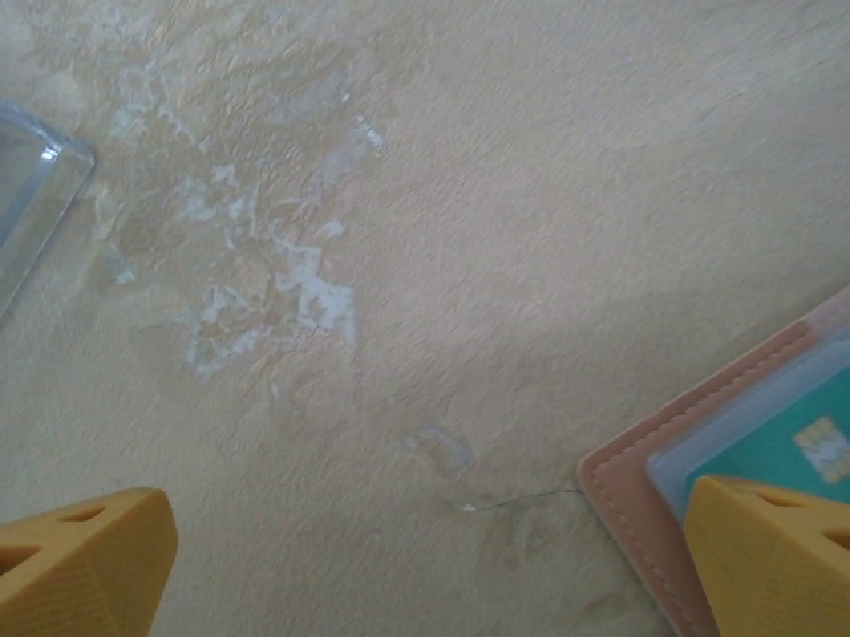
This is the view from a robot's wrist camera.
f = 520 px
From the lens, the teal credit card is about 0.101 meters away.
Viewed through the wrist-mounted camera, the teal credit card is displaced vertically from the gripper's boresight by 0.003 meters up.
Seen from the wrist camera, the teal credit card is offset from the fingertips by 0.074 meters to the right.
